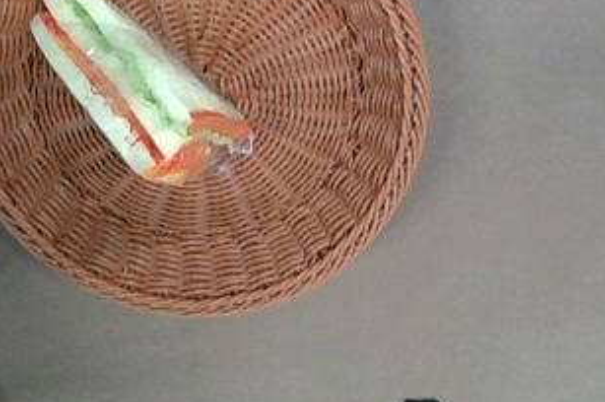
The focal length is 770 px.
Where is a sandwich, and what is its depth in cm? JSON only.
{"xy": [138, 79], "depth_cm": 42.1}
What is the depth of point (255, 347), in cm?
59.7
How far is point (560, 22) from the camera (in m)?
0.516
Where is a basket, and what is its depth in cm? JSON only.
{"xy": [300, 184], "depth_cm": 53.6}
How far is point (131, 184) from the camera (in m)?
0.530
